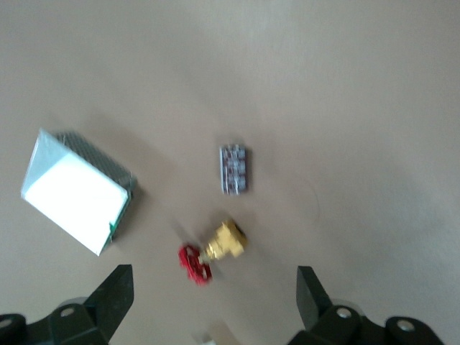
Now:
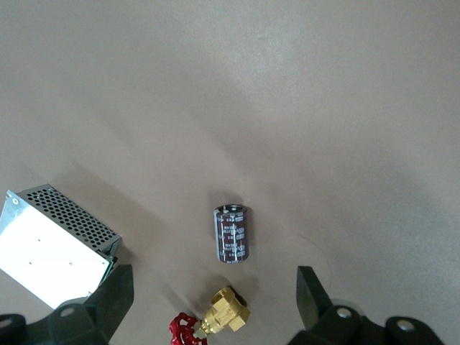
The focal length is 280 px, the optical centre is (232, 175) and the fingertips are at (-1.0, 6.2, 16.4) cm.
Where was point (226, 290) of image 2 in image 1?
[228, 221]
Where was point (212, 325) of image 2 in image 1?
[215, 250]
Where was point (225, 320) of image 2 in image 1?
[226, 245]
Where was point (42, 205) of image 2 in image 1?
[69, 146]
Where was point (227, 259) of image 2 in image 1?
[230, 190]
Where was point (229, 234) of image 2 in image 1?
[232, 170]
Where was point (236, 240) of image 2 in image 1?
[238, 175]
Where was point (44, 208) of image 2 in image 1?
[71, 148]
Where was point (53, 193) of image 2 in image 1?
[77, 137]
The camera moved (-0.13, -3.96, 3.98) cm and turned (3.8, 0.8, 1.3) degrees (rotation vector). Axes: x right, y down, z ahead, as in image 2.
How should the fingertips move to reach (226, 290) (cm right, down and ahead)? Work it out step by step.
Match in image 1: (228, 221)
Lens distortion: small
Without the rotation = (228, 221) rotated by (-3.8, -0.8, -1.3) degrees = (225, 240)
Parallax in y = 240 - 290 = -50 px
Pixels from centre = 240 - 175 = 65 px
Depth = (focal length * move down - pixels from centre * move ahead) / parallax = (280 * (-3.96) - 65 * 3.98) / (-50) = (-1108.8 - 258.7) / (-50) = -1367.5 / (-50) = 27.4 cm
Right of the camera: about -0.5 cm
Down from the camera: about 11.4 cm
Offset = (right, down, depth) - fingertips = (-0.5, 11.4, 27.4) - (-1.0, 6.2, 16.4) = (0.5, 5.2, 11.0) cm
Between the fingers? no
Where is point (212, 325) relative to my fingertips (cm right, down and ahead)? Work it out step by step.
Match in image 1: (215, 250)
Lens distortion: small
Without the rotation = (215, 250) rotated by (-3.8, -0.8, -1.3) degrees = (213, 271)
Parallax in y = 271 - 325 = -54 px
Pixels from centre = 271 - 175 = 96 px
Depth = (focal length * move down - pixels from centre * move ahead) / parallax = (280 * (-3.96) - 96 * 3.98) / (-54) = (-1108.8 - 382.08) / (-54) = -1490.88 / (-54) = 27.6 cm
Right of the camera = (x - centre x) * depth / focal length = (212 - 232) * 27.6 / 280 = -2.0 cm
Down from the camera = (y - centre y) * depth / focal length = (325 - 175) * 27.6 / 280 = 14.8 cm
Offset = (right, down, depth) - fingertips = (-2.0, 14.8, 27.6) - (-1.0, 6.2, 16.4) = (-1.0, 8.6, 11.2) cm
Between the fingers? no
